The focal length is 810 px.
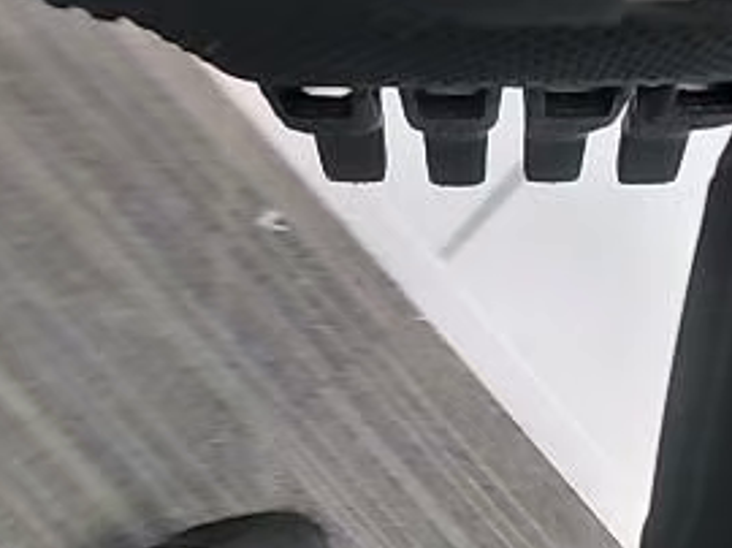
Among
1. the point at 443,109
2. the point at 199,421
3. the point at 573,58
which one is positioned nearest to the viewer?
the point at 573,58

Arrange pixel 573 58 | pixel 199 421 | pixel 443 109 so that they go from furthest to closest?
pixel 199 421
pixel 443 109
pixel 573 58

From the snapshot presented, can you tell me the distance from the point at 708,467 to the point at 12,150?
26.83 inches

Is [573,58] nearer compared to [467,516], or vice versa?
[573,58]

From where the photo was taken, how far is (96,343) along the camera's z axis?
2.092 feet

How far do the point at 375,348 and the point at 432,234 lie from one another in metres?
0.138

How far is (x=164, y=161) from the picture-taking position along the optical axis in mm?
682

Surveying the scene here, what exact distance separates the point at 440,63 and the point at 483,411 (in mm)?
635

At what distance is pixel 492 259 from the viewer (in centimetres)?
53.3

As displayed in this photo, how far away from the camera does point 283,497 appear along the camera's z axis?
64.2 cm

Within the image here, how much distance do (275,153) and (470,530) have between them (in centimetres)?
35.5

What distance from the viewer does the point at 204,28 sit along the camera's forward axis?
2.72 inches

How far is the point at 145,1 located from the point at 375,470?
24.38 inches

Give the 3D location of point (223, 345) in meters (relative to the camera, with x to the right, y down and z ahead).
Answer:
(-0.109, 0.057, 0.655)

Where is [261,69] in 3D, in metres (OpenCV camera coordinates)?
(-0.009, -0.018, 0.076)

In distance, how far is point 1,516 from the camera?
1.955 ft

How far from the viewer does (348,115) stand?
12.7cm

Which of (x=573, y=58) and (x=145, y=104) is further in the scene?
(x=145, y=104)

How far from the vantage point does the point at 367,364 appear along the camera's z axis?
2.213 ft

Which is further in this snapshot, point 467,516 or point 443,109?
point 467,516

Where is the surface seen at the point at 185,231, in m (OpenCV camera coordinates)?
(-0.139, -0.032, 0.672)

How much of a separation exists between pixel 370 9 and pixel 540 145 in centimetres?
6.2

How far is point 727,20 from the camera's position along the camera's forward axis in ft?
0.200
